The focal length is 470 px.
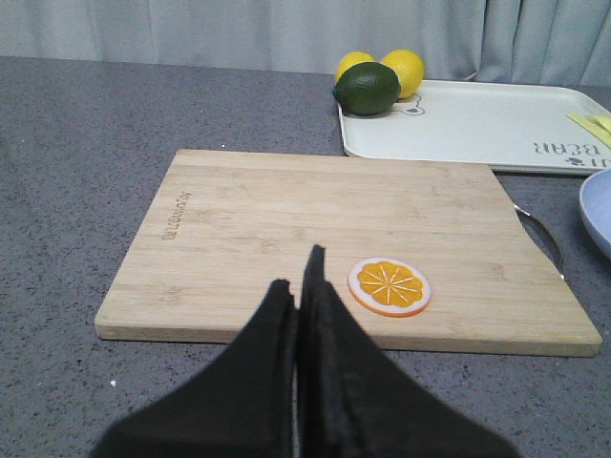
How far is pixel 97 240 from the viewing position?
1.266ft

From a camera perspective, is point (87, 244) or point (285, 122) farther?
point (285, 122)

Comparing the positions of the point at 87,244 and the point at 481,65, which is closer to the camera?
the point at 87,244

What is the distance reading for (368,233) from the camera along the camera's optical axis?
38.8cm

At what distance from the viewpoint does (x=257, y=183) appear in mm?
442

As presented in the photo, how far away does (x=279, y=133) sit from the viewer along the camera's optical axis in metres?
0.576

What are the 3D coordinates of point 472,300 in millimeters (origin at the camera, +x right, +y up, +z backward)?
(117, -65, -331)

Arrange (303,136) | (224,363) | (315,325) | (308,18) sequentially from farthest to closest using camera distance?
(308,18), (303,136), (315,325), (224,363)

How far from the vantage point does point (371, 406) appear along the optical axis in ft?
0.219

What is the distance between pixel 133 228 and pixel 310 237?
15.3 cm

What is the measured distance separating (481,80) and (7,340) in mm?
744

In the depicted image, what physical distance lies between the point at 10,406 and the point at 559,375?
1.077 ft

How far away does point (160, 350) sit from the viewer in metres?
0.299

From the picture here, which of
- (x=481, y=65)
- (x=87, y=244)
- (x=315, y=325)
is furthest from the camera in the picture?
(x=481, y=65)

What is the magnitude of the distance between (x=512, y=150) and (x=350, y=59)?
9.92 inches

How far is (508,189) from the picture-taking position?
49.1cm

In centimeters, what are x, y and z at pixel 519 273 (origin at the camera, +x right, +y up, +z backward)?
(16.2, -5.0, -35.7)

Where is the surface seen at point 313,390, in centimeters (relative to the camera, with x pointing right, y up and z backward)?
(0.1, -3.5, -9.0)

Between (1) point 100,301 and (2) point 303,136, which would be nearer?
(1) point 100,301

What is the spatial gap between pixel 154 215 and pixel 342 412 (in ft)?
1.150

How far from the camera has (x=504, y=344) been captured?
1.006 ft

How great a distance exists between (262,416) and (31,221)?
410 millimetres

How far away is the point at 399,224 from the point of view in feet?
1.313
